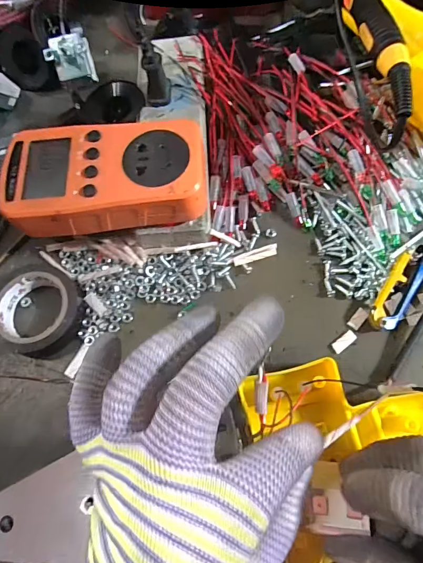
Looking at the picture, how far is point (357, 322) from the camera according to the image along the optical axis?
255 mm

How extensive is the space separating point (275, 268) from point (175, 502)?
17.9 centimetres

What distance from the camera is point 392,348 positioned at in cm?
24.7

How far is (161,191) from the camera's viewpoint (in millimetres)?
221

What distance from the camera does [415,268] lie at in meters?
0.264

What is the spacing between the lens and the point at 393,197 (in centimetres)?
26.7

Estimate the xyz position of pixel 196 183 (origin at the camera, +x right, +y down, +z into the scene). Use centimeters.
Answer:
(-0.9, -5.9, 22.4)

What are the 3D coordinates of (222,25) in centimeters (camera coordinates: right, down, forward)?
(1.1, -24.7, 35.7)

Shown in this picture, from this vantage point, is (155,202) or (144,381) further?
(155,202)

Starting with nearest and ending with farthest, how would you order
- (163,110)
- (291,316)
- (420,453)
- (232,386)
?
(232,386) < (420,453) < (291,316) < (163,110)

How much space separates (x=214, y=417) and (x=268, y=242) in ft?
0.558

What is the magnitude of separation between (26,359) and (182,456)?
177 millimetres

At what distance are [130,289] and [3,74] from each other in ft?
0.778

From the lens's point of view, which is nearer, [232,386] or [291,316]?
[232,386]

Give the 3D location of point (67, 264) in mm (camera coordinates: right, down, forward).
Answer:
(-109, -13, 281)

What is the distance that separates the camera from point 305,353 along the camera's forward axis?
0.822ft

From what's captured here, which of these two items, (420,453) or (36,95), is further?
(36,95)

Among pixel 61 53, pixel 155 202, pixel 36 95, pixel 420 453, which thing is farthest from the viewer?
pixel 36 95

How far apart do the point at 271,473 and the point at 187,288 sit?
0.149 meters

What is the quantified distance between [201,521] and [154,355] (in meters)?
0.060

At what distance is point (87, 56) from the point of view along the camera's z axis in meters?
0.323

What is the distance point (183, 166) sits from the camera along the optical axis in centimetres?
22.6

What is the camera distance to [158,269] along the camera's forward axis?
26.9 cm
